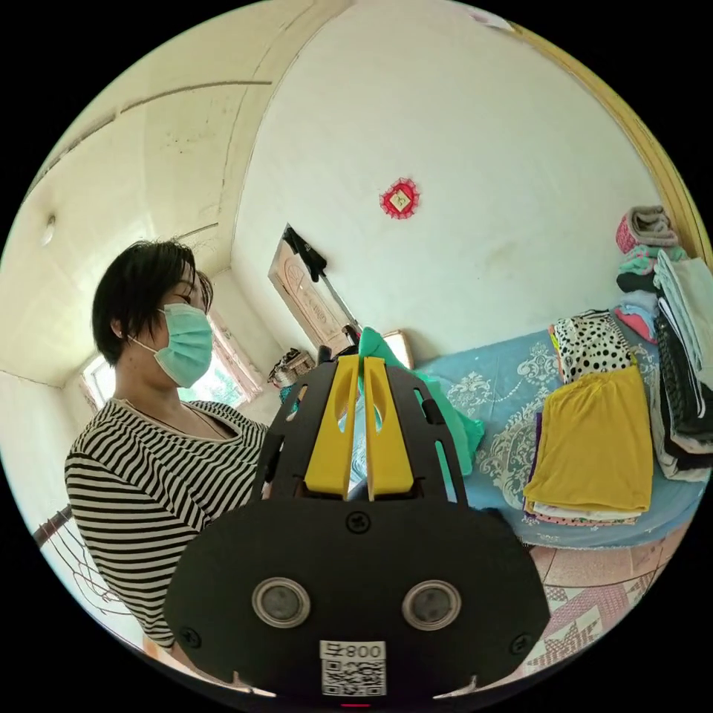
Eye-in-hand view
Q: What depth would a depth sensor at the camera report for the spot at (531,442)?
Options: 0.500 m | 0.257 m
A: 0.500 m
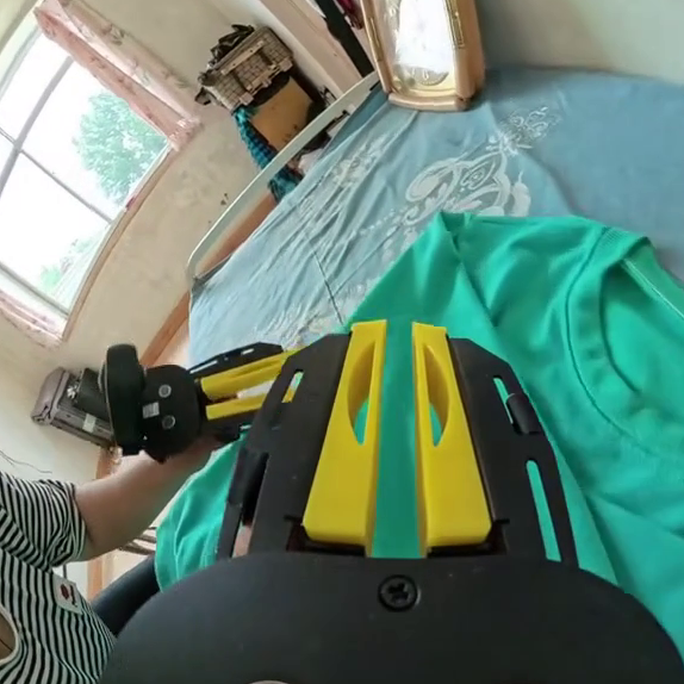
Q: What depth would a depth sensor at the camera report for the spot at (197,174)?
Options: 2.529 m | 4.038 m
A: 2.529 m
